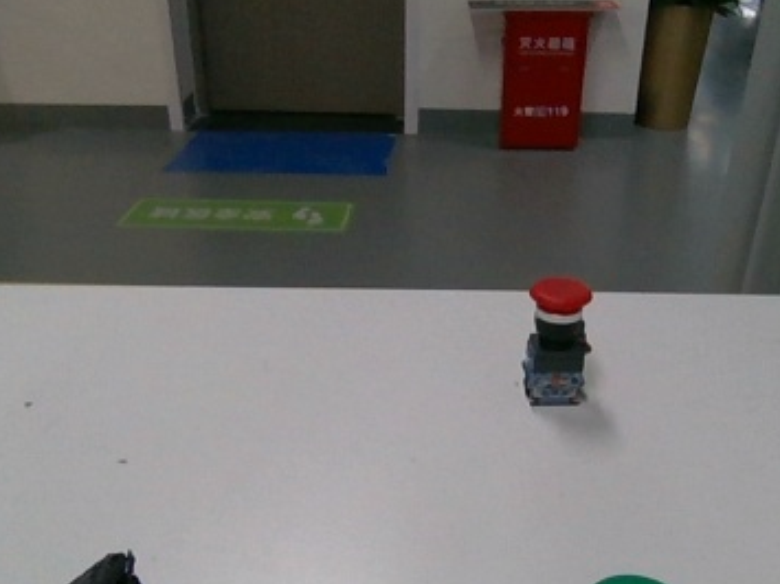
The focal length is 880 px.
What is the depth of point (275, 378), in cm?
58.5
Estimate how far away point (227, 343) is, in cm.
62.9
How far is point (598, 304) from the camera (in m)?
0.68
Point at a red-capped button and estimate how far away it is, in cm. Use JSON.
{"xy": [559, 295], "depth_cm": 52.6}
